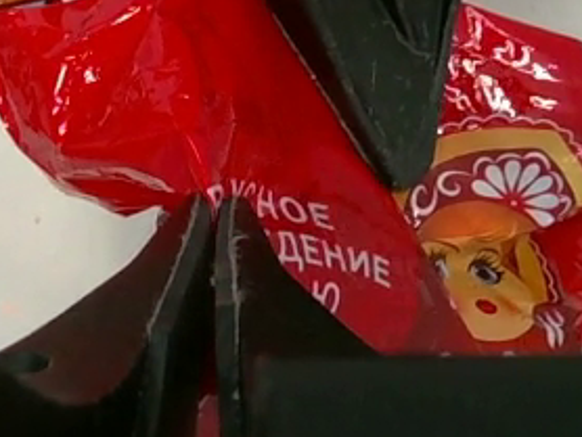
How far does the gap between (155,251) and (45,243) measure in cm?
26.8

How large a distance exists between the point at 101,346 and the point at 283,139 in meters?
0.09

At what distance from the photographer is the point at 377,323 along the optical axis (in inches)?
6.55

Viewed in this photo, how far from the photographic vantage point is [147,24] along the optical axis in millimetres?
150

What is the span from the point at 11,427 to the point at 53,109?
0.379 feet

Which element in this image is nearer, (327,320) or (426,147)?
(327,320)

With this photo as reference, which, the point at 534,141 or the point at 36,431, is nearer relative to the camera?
the point at 36,431

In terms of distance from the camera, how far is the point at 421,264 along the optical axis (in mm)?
182

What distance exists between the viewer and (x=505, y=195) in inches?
8.29

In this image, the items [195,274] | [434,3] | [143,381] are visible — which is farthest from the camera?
[434,3]

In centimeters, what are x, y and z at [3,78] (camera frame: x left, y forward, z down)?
(5.4, 15.1, -2.6)

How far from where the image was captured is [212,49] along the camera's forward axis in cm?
15.8

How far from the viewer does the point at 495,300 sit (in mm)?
221

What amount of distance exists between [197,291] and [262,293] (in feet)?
0.03

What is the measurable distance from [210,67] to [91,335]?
8.2 cm

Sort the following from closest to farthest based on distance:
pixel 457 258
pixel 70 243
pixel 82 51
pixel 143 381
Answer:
pixel 143 381
pixel 82 51
pixel 457 258
pixel 70 243

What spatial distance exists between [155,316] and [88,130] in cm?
6.5

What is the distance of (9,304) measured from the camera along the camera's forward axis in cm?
36.0

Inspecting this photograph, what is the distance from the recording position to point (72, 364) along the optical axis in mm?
76

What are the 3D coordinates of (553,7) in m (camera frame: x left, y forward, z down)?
(-0.116, 0.359, -0.093)

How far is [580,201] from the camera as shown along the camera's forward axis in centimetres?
21.2

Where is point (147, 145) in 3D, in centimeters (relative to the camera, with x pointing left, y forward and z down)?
(2.6, 14.5, -1.3)

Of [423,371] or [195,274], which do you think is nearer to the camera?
[423,371]
